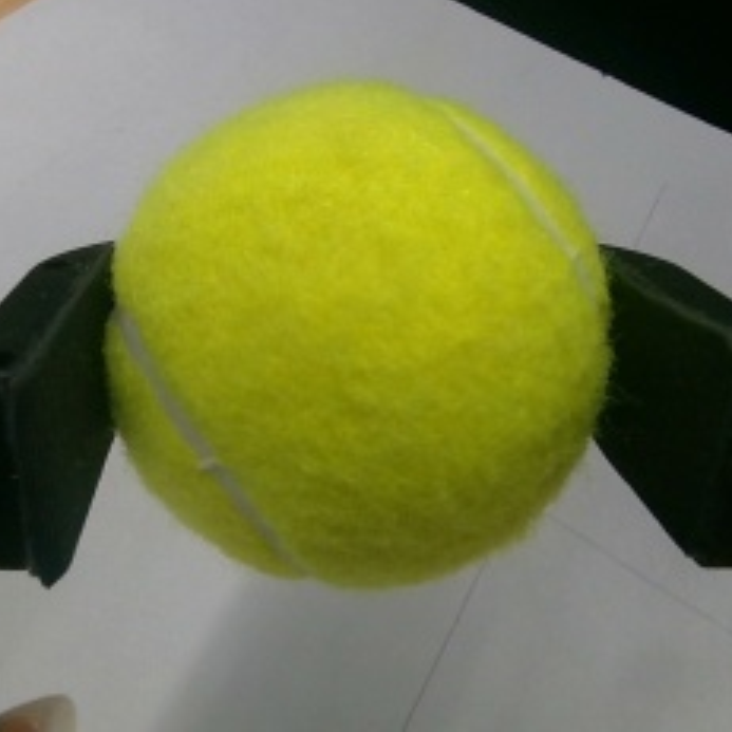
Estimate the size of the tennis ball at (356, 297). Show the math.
Real span ≈ 6.8 cm
Edge pixels: (356, 83), (356, 584)
Span in the image = 584 - 83 = 501 px
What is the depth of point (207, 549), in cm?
20.8
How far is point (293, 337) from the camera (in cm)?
8.3
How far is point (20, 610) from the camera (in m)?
0.19
